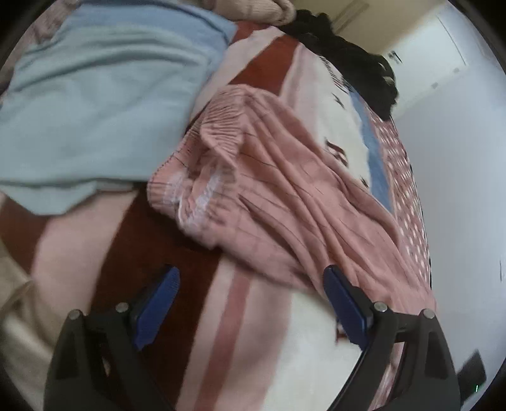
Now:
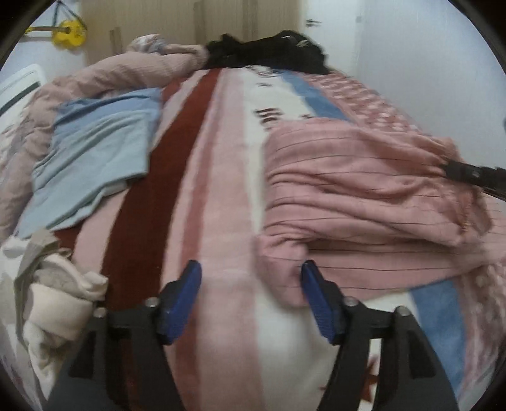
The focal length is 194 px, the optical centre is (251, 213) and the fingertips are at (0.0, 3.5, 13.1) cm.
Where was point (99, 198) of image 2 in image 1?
[81, 193]
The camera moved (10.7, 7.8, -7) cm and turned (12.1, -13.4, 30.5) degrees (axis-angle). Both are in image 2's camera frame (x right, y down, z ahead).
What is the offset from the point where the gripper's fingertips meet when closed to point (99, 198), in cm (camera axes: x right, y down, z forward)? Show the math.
Same point in image 1: (81, 193)
Lens distortion: too large to triangulate
Depth by eye: about 17.9 cm
Right of the camera: about -18.1 cm
Down from the camera: about -1.7 cm
Offset = (right, down, depth) - fingertips = (-18.1, -1.7, 17.9) - (0.0, 3.5, 13.1) = (-18.1, -5.2, 4.8) cm
If I closed now, would that point be between the fingertips? no
